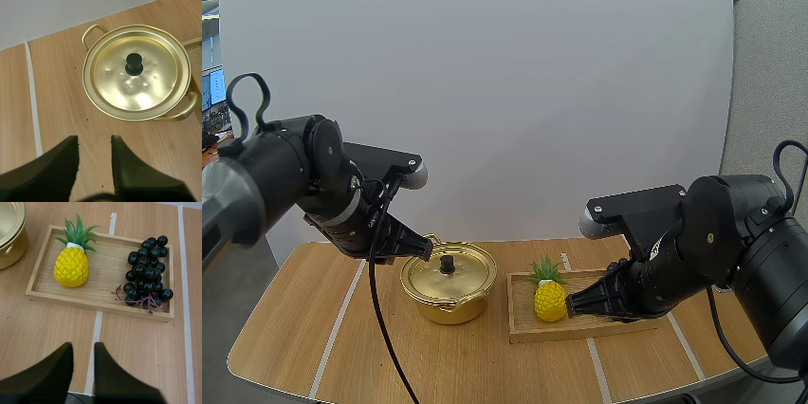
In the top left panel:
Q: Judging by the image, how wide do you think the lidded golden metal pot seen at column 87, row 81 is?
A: It's about 17.1 cm across.
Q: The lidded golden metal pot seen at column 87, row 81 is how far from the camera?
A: Roughly 26.9 cm from the viewpoint.
